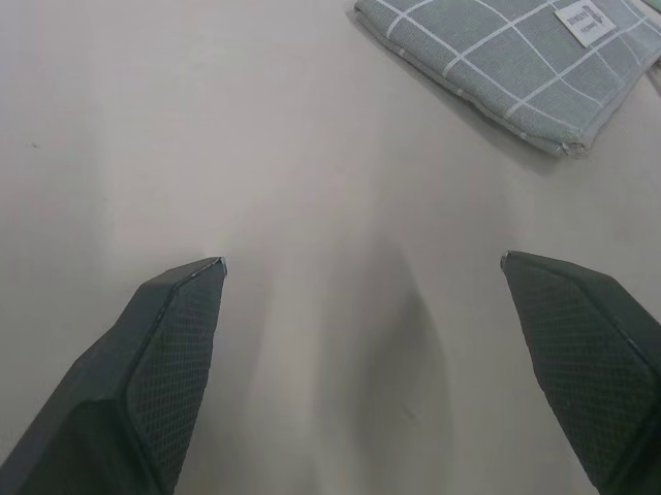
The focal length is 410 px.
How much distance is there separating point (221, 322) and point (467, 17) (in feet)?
0.574

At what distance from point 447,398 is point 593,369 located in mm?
47

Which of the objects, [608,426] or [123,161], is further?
[123,161]

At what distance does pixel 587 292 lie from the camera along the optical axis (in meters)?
0.070

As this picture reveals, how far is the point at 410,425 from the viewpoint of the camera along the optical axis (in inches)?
4.04

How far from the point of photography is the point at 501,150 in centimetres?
17.0

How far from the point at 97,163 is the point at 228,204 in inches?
1.49

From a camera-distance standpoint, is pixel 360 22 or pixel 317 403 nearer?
pixel 317 403

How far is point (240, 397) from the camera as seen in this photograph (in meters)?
0.096

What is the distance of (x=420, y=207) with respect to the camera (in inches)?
5.40

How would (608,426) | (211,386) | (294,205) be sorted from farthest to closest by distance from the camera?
(294,205)
(211,386)
(608,426)

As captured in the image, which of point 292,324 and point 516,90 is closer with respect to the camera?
point 292,324

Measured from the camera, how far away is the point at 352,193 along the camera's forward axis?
13.5 cm

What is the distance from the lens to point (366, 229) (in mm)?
129

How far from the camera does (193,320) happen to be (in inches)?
3.05

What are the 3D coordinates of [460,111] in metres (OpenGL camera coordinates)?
(0.057, 0.058, -0.176)

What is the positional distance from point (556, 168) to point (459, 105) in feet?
0.165

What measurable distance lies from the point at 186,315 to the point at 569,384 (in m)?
0.071

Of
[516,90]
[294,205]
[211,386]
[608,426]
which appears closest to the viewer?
[608,426]

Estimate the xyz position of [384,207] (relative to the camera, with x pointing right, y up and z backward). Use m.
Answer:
(0.018, 0.012, -0.136)

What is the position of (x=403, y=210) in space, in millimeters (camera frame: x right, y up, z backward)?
(25, 12, -137)

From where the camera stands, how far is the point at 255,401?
0.096 metres
